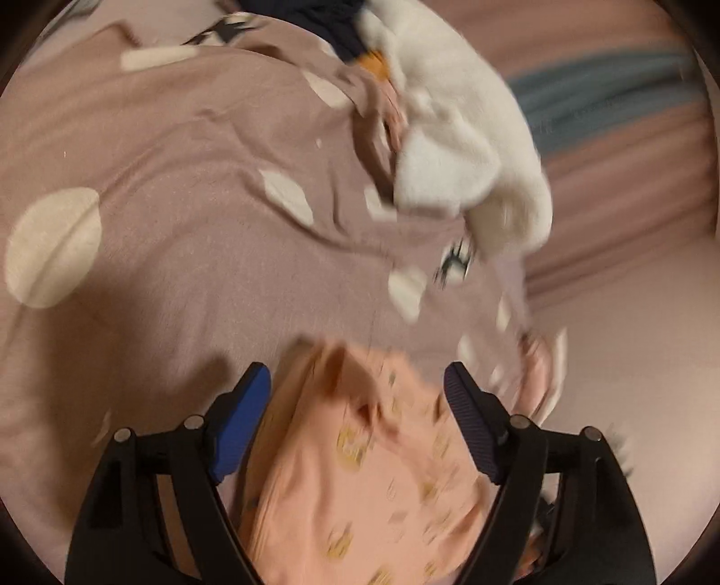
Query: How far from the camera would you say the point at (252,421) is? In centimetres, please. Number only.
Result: 9.1
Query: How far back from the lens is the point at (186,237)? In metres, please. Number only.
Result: 0.139
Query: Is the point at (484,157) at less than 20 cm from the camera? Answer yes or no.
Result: no
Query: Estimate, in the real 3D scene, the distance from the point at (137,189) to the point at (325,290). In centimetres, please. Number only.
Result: 16.5
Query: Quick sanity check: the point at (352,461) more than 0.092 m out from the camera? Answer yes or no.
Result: yes
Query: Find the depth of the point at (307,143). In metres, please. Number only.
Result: 0.260
